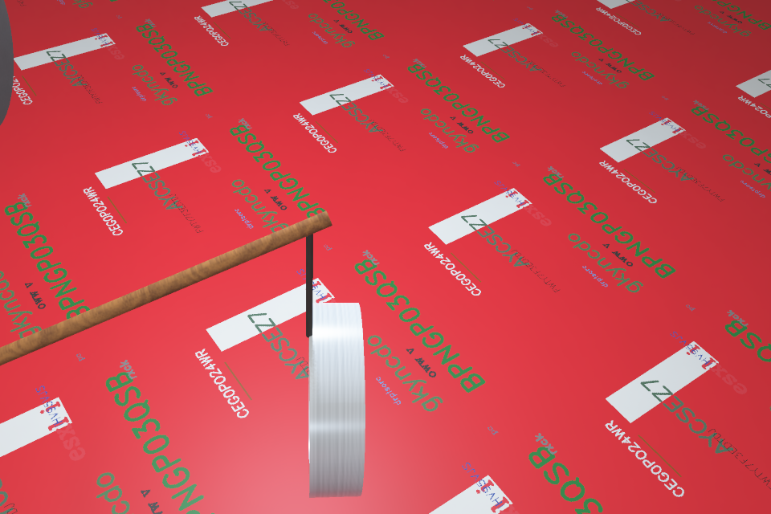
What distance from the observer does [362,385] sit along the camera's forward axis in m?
0.367

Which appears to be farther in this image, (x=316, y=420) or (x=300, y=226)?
(x=316, y=420)

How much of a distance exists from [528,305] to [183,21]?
23.44 inches

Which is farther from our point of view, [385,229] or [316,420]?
[385,229]

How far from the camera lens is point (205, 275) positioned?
0.324m

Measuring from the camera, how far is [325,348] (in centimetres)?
37.3

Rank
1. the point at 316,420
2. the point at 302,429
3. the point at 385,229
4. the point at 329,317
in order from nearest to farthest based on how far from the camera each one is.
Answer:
the point at 316,420 → the point at 329,317 → the point at 302,429 → the point at 385,229

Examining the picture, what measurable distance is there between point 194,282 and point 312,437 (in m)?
0.089

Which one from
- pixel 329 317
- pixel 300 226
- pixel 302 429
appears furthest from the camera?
pixel 302 429

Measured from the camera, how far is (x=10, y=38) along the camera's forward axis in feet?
1.229

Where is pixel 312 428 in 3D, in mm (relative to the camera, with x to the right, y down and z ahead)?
(-32, 74, 363)

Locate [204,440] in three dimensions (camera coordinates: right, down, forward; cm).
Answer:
(-13.9, 14.1, 64.8)

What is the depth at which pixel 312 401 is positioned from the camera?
363 mm

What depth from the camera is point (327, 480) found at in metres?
0.375

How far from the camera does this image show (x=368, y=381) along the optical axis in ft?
2.286

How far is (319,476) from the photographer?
37.3 cm

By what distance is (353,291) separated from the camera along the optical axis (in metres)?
0.766

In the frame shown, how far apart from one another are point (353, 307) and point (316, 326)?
24mm

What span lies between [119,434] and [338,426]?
13.49 inches

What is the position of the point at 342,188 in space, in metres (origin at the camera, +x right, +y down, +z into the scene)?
(-0.044, -0.070, 0.864)

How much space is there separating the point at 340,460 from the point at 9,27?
24.0 centimetres

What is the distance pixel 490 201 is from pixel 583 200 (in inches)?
3.89
